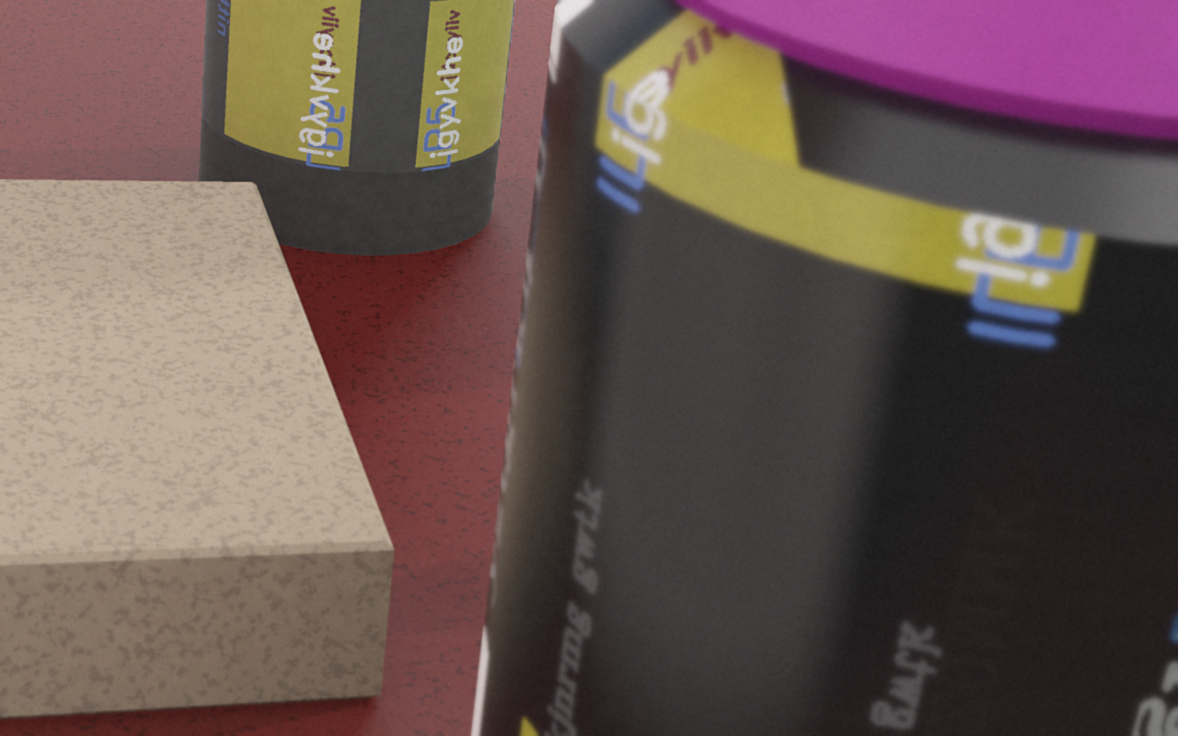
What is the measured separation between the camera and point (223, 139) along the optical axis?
0.375 metres

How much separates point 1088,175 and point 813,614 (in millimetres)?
35

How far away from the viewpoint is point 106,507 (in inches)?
9.73

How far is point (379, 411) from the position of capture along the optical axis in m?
0.323

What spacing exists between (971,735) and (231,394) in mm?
147

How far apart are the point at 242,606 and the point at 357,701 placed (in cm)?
2.0

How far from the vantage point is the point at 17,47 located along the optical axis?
0.450 metres

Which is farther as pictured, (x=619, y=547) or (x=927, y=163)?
(x=619, y=547)

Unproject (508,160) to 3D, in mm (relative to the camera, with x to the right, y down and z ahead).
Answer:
(-15, -40, 424)

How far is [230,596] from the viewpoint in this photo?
9.63 inches

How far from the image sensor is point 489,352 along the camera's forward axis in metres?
0.345

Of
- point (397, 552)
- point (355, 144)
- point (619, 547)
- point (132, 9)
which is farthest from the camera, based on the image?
point (132, 9)

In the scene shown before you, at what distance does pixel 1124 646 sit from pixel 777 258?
0.035m

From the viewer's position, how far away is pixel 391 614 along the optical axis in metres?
0.273

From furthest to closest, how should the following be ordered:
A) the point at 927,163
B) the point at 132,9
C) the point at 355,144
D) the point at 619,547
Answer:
1. the point at 132,9
2. the point at 355,144
3. the point at 619,547
4. the point at 927,163

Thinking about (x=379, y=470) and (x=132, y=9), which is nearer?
(x=379, y=470)

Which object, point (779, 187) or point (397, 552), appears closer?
point (779, 187)

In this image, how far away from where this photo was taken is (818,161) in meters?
0.137

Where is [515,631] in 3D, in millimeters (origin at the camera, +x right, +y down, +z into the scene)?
(-6, 20, 171)

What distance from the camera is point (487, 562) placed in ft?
0.943

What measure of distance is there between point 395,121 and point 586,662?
21.4cm

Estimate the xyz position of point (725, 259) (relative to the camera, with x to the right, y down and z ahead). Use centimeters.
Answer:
(0.9, -0.7, 14.3)
